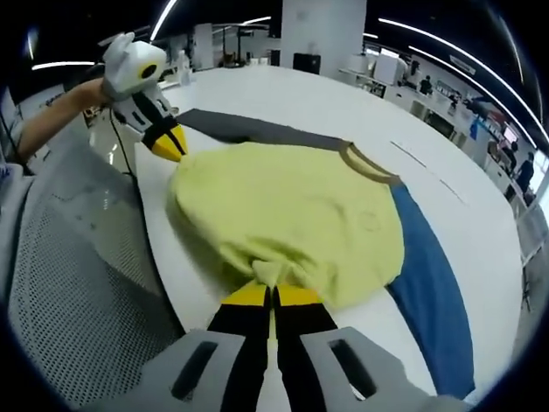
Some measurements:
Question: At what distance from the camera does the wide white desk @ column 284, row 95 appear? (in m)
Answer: 0.587 m

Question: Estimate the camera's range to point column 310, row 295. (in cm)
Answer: 9.0 cm

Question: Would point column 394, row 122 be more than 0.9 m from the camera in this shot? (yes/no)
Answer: no

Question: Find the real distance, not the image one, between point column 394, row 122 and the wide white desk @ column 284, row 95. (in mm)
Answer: 424 mm

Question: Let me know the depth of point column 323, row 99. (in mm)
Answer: 594 mm

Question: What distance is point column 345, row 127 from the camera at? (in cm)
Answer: 43.4 cm

